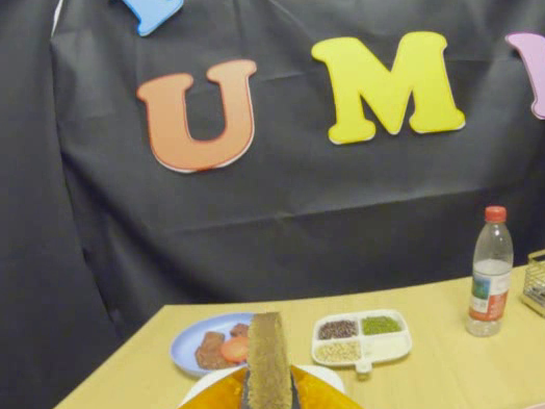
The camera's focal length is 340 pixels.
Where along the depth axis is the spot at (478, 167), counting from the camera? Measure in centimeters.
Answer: 75.2
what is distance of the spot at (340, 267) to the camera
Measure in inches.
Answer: 32.6
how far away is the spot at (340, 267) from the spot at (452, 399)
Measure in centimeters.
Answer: 53.3
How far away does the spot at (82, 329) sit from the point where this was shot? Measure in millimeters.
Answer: 745
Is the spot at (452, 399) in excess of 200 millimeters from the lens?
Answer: yes
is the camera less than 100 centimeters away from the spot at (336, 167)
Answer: yes
